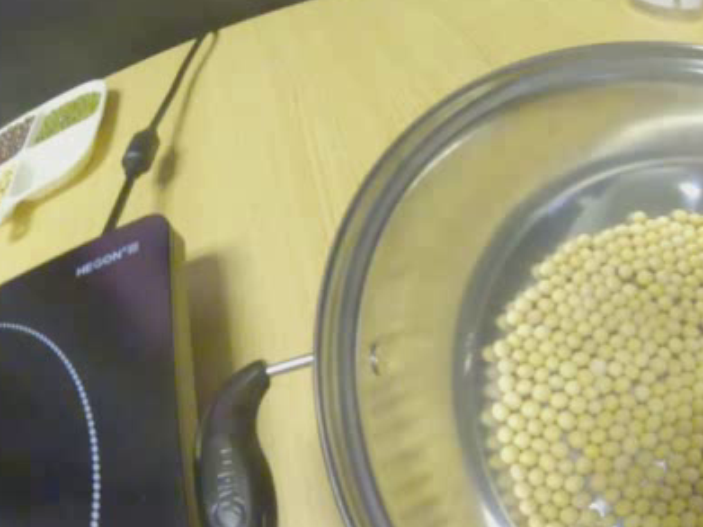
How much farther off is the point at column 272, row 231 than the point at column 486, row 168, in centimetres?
approx. 8.0cm
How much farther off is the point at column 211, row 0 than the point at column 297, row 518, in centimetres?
approx. 27.9cm
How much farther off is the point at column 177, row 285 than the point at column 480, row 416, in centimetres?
approx. 3.6cm
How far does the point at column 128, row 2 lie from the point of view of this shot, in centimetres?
approx. 44.8cm
